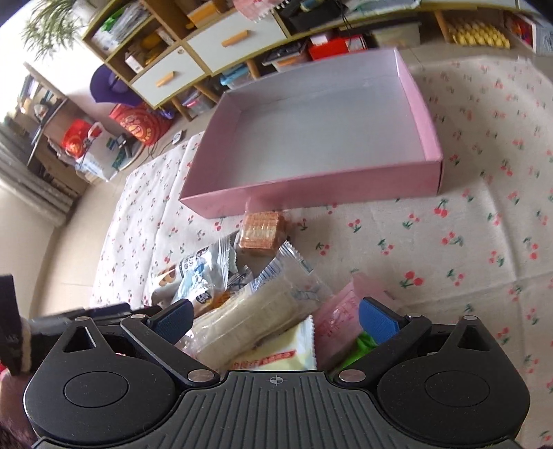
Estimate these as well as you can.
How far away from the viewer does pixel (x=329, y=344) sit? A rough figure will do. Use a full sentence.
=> From where the picture was taken, pixel (x=329, y=344) is about 15cm away.
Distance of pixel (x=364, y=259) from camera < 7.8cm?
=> no
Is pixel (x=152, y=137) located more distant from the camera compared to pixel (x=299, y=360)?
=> yes
